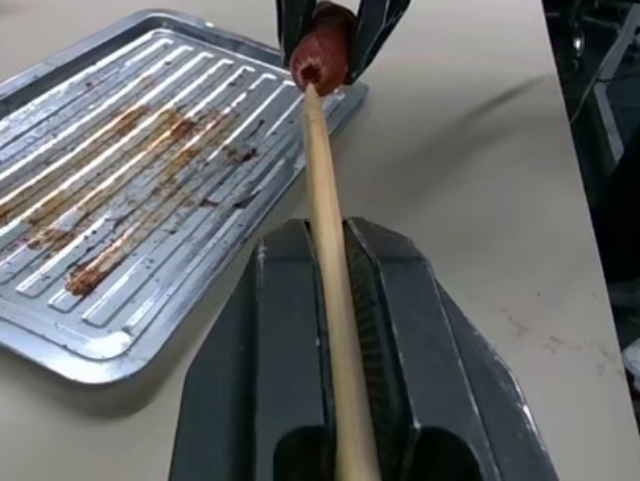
What's the camera depth reading for point [444, 359], in m? No need to be exact. Return JSON. Answer: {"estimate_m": 0.07}
Checking: how far is point [114, 334] from my camera right now, in m? No need to be exact. Return JSON. Answer: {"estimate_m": 0.18}
point [571, 274] vs the skewer at [327, 234], which is further away
Return JSON. Answer: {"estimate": "point [571, 274]"}
Would point [440, 230] be more than 0.1 m from the camera in this shot? Return JSON. Answer: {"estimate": true}
What distance separates point [207, 269] from the camera, in m? No need to be exact. Return JSON. Answer: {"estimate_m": 0.21}
